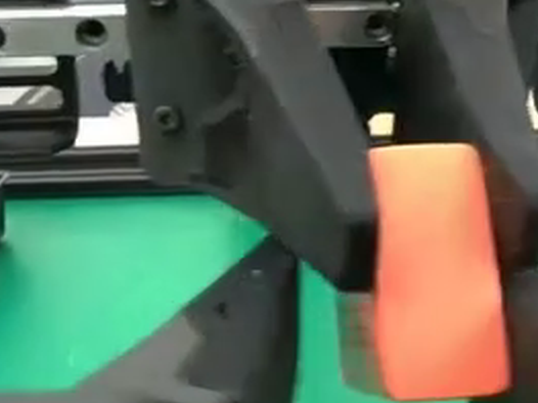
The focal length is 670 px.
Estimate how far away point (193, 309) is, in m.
0.077
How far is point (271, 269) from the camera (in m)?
0.089
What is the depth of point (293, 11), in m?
0.111
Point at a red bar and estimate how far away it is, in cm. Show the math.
Pixel: (438, 271)
Edges: (426, 146), (443, 397)
Size in pixels = sqrt((443 - 426)**2 + (397 - 146)**2) = 252 px
Actual size ~ 3.1 cm
Depth = focal length * actual size / size in pixels = 670 * 3.1 / 252 = 8.2 cm
